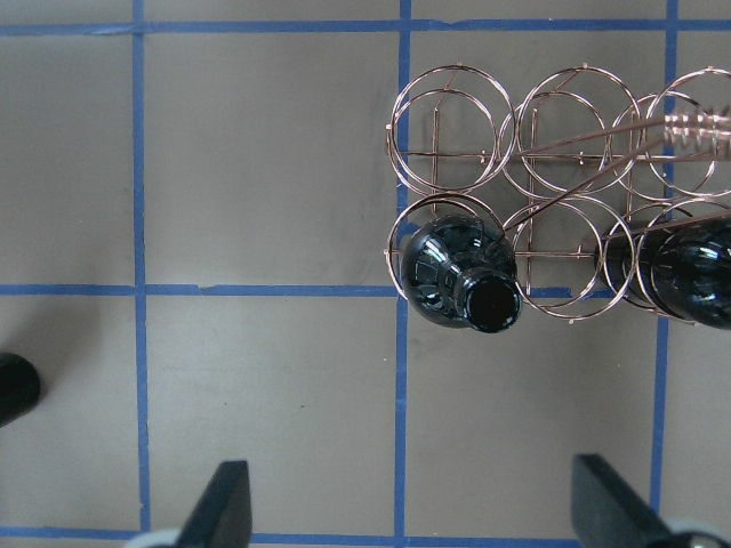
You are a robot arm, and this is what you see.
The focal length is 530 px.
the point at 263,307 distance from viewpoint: 49.0 centimeters
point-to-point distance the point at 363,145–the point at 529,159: 14.9 centimeters
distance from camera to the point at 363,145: 47.7 centimeters
